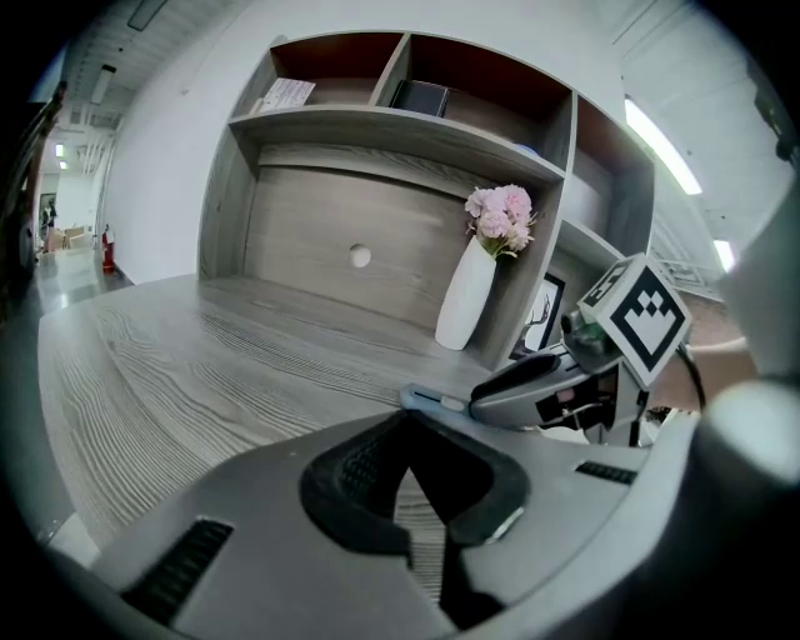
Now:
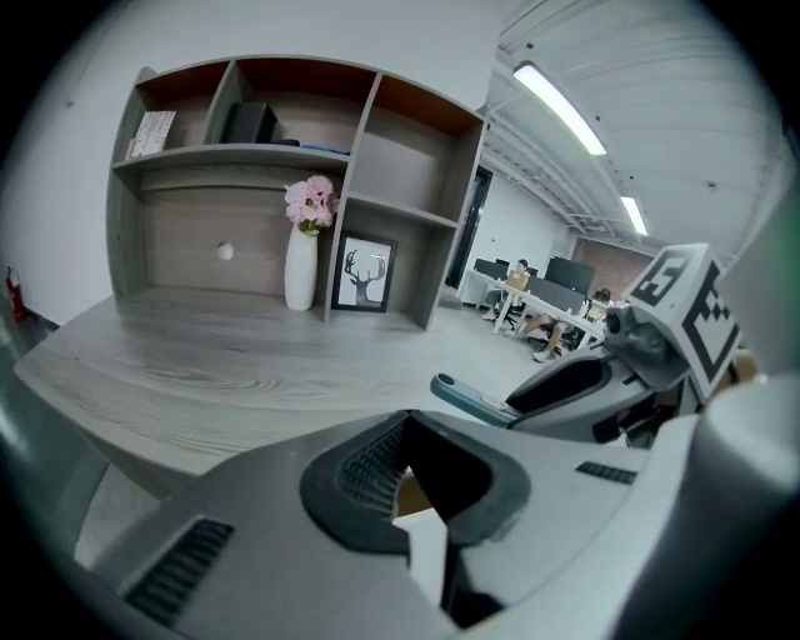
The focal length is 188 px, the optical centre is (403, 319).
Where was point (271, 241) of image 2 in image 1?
[425, 257]
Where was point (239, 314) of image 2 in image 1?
[382, 342]
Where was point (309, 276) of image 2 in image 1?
[479, 309]
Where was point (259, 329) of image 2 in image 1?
[424, 373]
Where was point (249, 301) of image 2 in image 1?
[386, 325]
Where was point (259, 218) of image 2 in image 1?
[415, 225]
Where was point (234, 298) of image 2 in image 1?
[364, 316]
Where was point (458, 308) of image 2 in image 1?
hidden
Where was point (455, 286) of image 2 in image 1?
hidden
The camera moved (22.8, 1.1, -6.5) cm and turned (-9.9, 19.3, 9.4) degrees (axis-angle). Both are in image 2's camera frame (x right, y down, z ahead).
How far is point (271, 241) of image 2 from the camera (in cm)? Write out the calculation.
Same point in image 1: (425, 257)
Lens distortion: too large to triangulate
Estimated depth ≈ 40.0 cm
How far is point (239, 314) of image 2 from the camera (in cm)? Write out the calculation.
Same point in image 1: (382, 342)
Lens distortion: too large to triangulate
Estimated depth ≈ 33.2 cm
